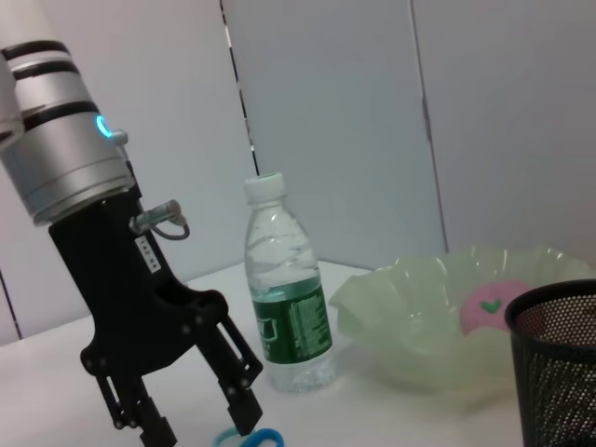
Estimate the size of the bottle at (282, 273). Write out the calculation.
True size ≈ 17.6 cm
Edges: (262, 176), (307, 390)
Apparent size = sqrt((307 - 262)^2 + (390 - 176)^2) = 219 px
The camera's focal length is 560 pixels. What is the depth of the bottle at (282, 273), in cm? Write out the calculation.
Distance from the camera = focal length * true size / apparent size = 560 * 17.6 / 219 = 45.0 cm
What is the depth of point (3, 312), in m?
0.77
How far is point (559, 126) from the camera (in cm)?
47.3
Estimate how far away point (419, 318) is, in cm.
53.9
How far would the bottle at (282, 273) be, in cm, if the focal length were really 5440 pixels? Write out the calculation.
Distance from the camera = focal length * true size / apparent size = 5440 * 17.6 / 219 = 437.2 cm
